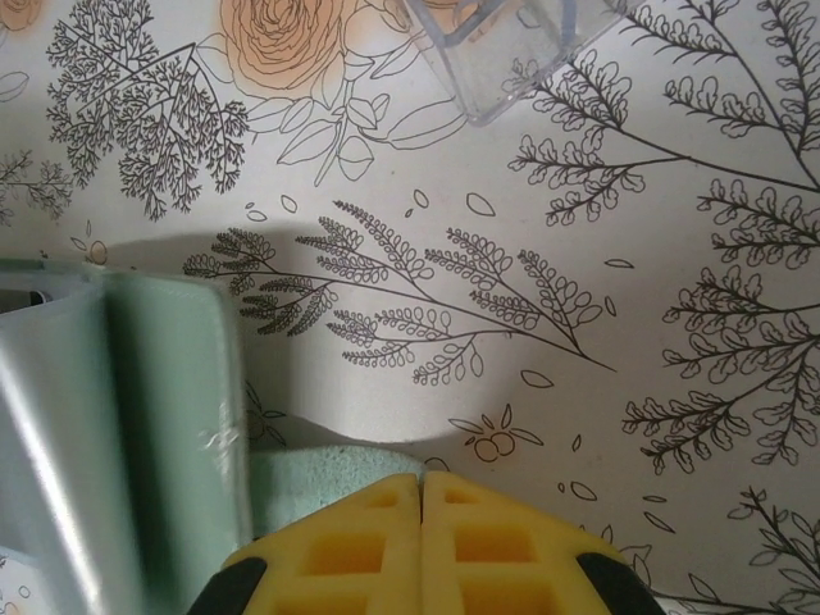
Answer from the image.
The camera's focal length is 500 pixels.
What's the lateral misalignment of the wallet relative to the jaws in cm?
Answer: About 6.9 cm to the left.
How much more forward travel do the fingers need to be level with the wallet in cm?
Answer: Around 2.2 cm forward.
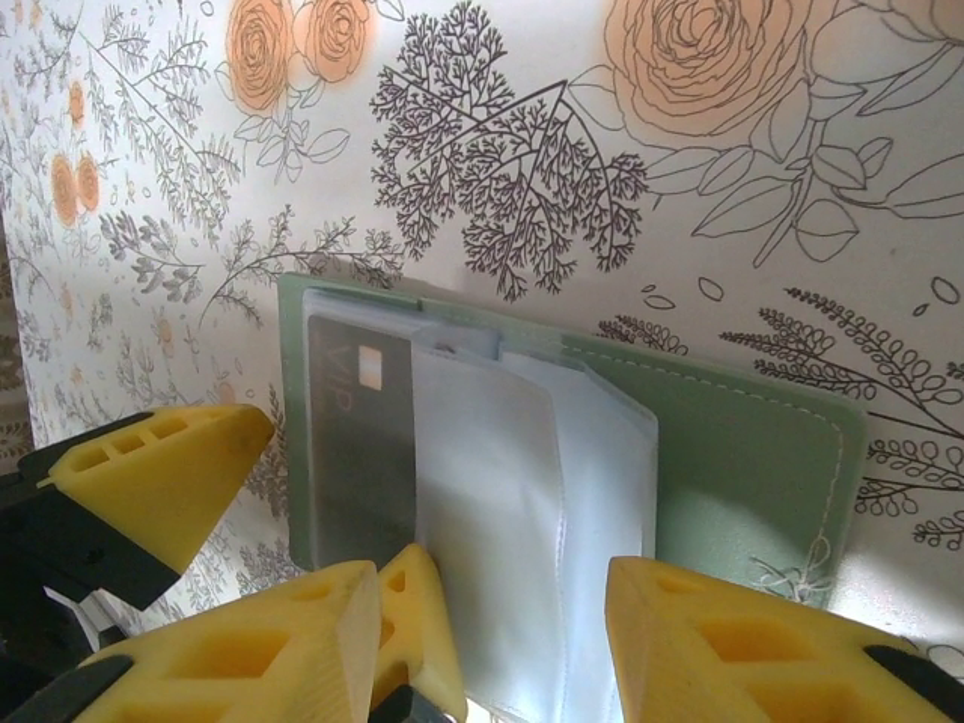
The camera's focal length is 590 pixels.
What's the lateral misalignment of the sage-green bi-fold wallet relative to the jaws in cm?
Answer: About 4.9 cm to the right.
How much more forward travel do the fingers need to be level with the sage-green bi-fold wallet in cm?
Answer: Around 1.9 cm forward.
